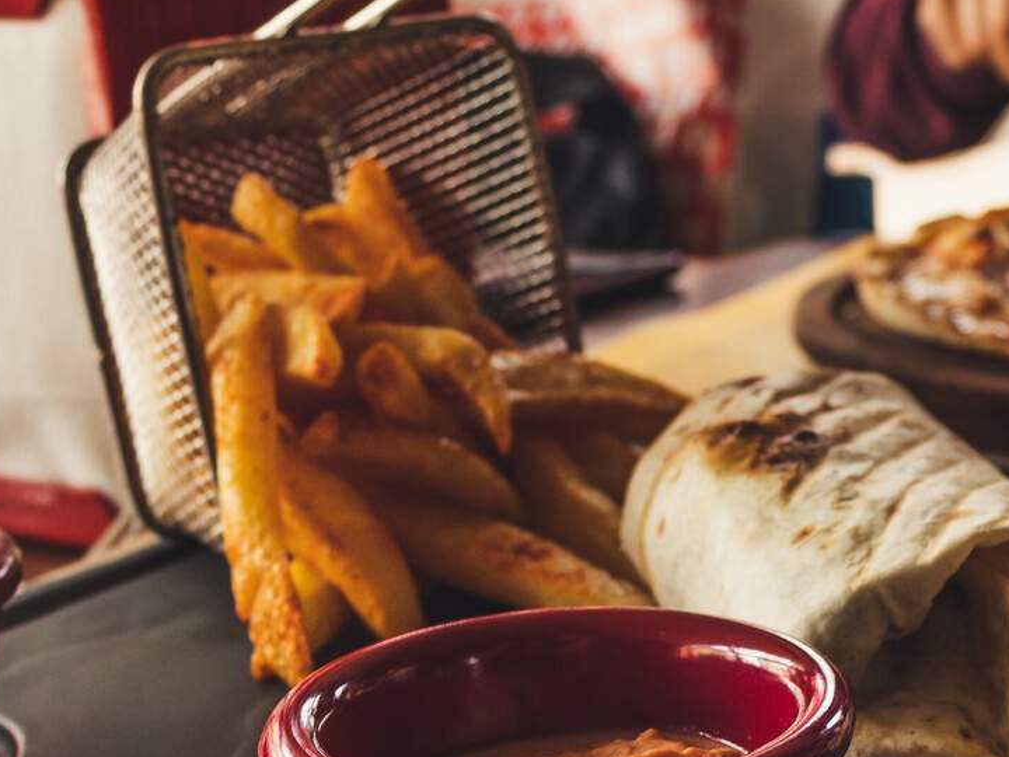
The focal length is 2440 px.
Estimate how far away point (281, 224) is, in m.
0.50
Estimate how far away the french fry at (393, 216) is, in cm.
51.6
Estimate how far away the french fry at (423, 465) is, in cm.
48.0
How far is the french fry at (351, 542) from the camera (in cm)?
46.3
